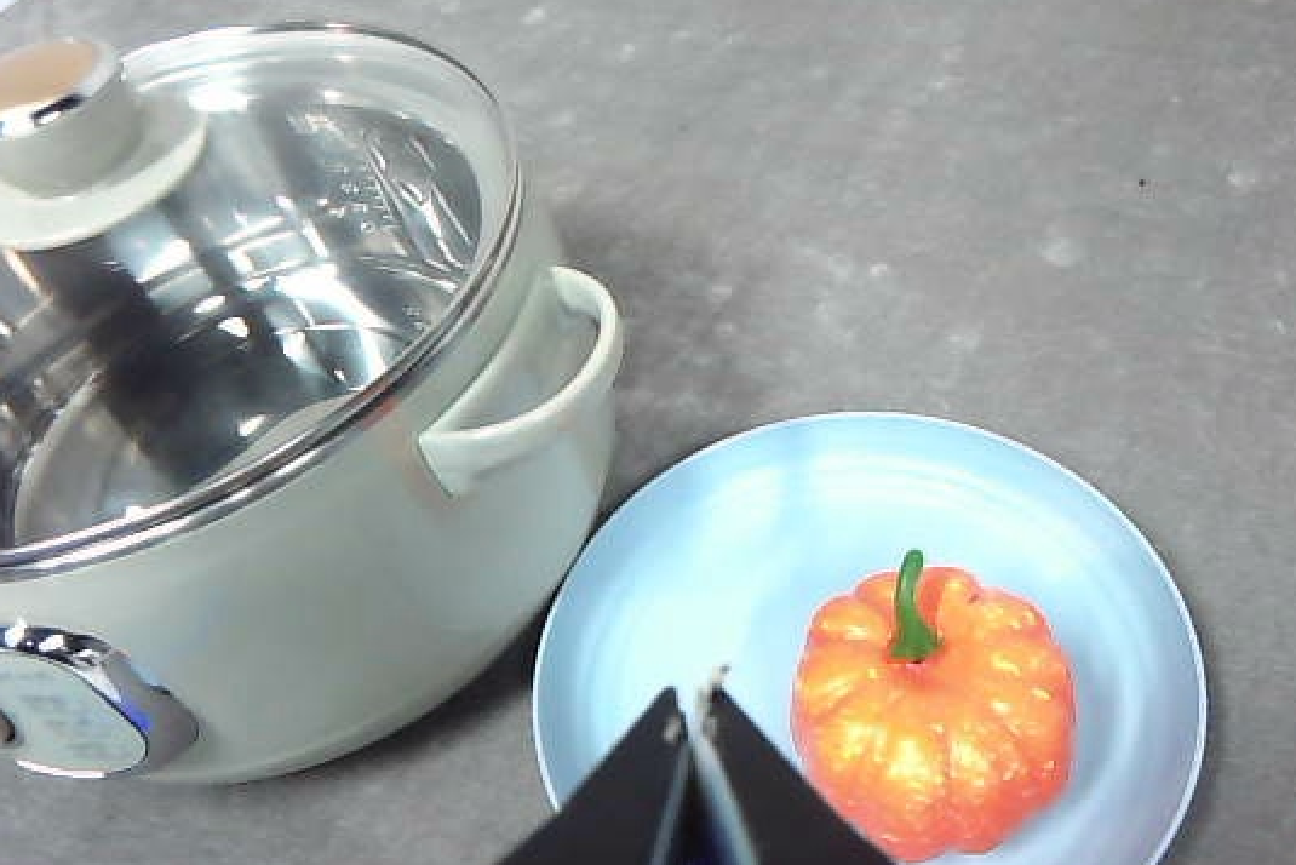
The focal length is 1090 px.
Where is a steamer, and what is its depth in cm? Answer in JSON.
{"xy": [335, 531], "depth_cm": 28.1}
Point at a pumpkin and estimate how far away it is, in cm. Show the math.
Position in the image: (936, 715)
Edge pixels: (933, 568), (933, 856)
Size in the image = 856 - 568 = 288 px
Actual size ≈ 7.8 cm
Depth = focal length × actual size / size in the image = 1090 × 7.8 / 288 = 29.5 cm
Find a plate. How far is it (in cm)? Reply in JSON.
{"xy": [696, 531], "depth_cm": 39.3}
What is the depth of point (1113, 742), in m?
0.325
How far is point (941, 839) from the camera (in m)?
0.288
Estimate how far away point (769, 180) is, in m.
0.527
